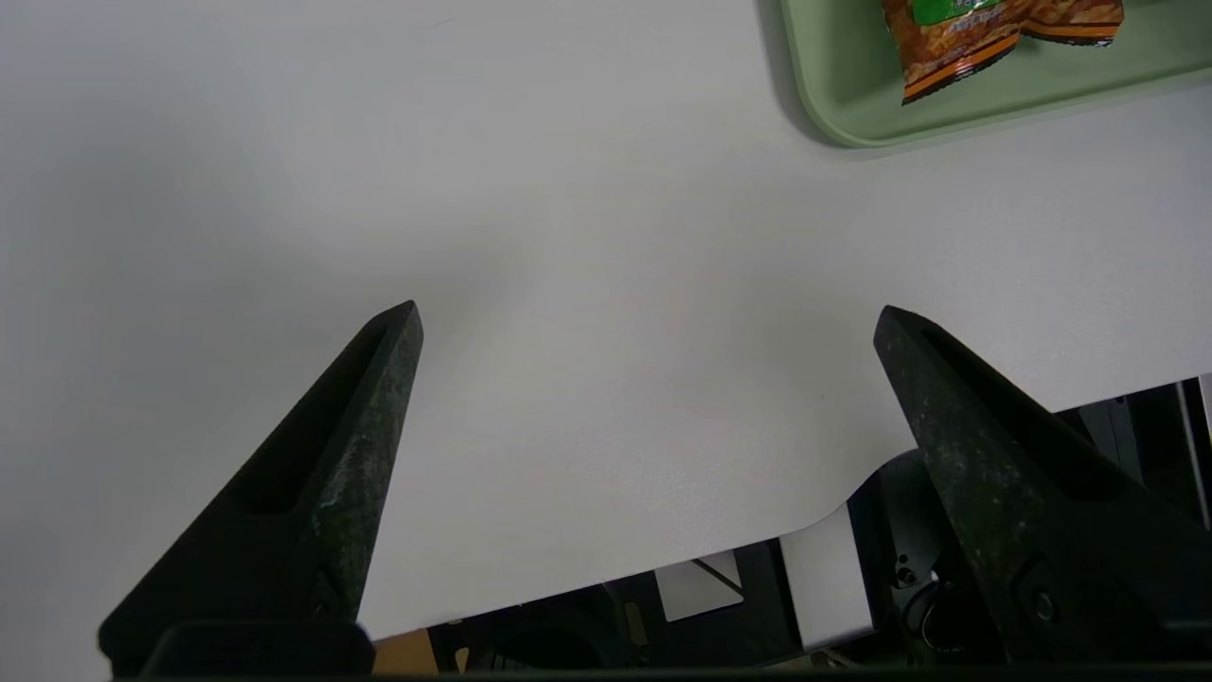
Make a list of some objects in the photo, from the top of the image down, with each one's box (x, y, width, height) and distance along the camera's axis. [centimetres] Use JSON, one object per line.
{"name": "green plastic tray", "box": [783, 0, 429, 147], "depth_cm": 27.2}
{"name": "brown snack packet", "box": [882, 0, 154, 104], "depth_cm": 23.4}

